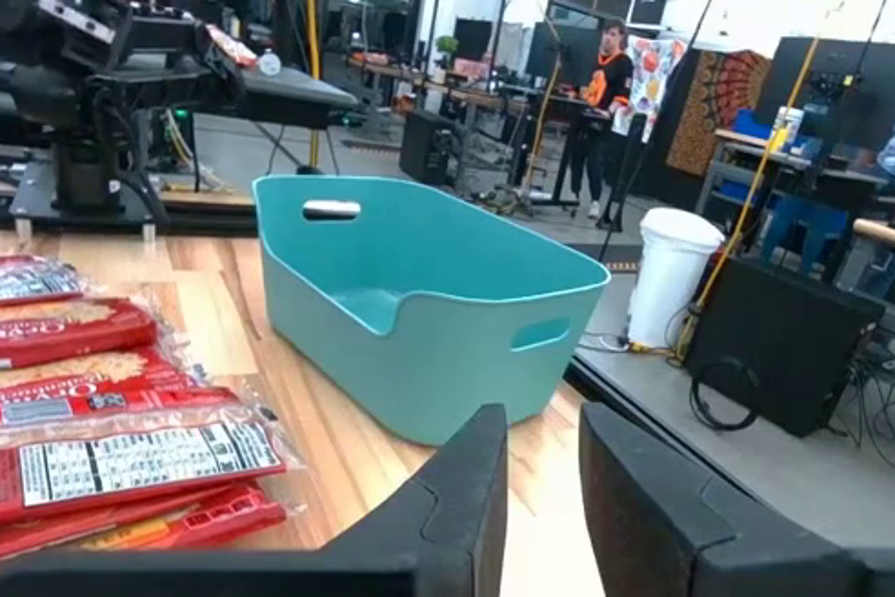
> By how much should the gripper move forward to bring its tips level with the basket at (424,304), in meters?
I'd say 0.236 m.
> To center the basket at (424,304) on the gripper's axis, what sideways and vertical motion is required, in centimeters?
Shift 5.1 cm to the left and 5.7 cm down.
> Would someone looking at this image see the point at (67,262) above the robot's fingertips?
Yes.
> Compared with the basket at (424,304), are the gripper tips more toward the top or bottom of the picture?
The gripper tips are nearer the bottom of the picture than the basket at (424,304).
